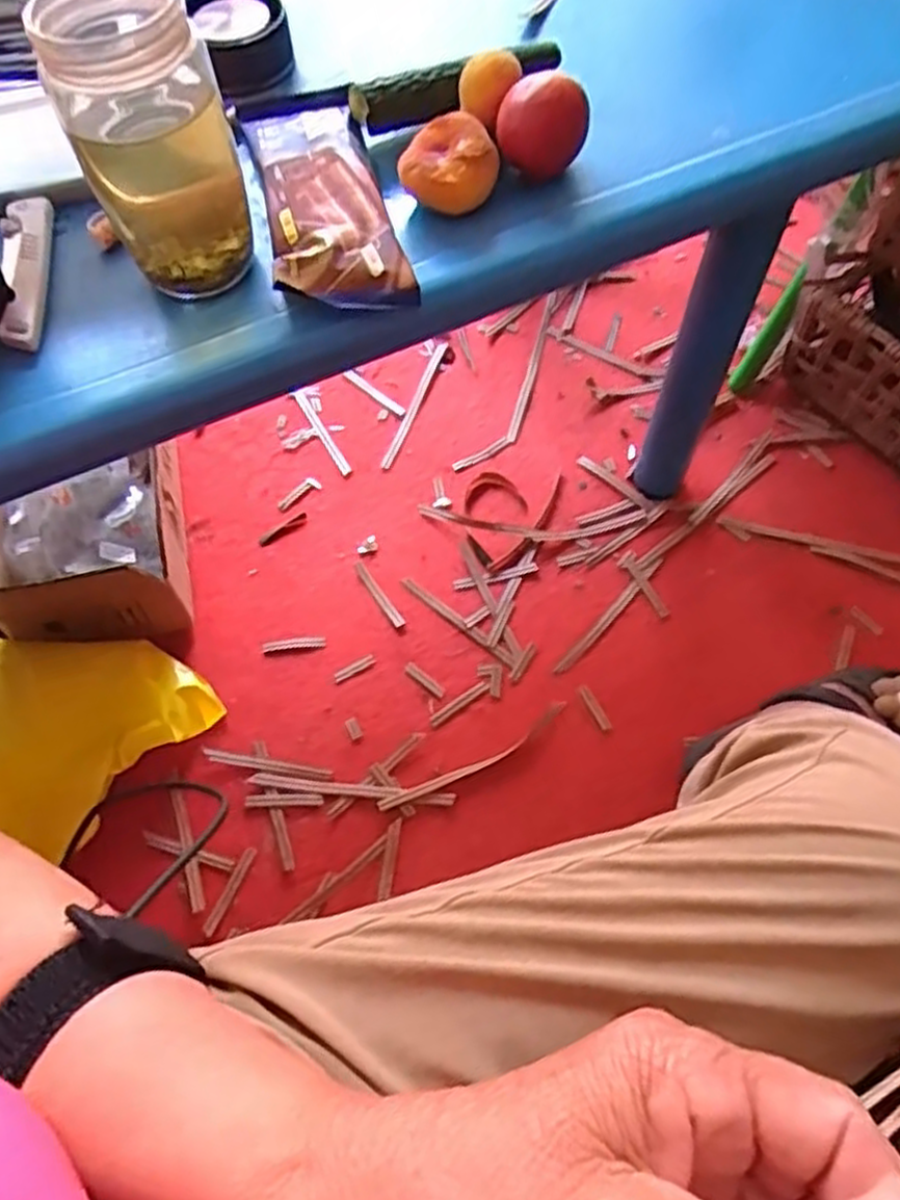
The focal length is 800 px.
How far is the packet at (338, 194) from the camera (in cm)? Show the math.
Edge pixels: (305, 108), (351, 310)
Physical span ≈ 12.2 cm
Span in the image = sqrt((351 - 305)^2 + (310 - 108)^2) = 207 px
Distance from the camera = focal length * physical span / span in the image = 800 * 12.2 / 207 = 47.1 cm
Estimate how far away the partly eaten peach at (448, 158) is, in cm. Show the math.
Edge pixels: (416, 201), (487, 130)
Physical span ≈ 5.9 cm
Span in the image = sqrt((487 - 416)^2 + (201 - 130)^2) = 100 px
Distance from the camera = focal length * physical span / span in the image = 800 * 5.9 / 100 = 47.2 cm
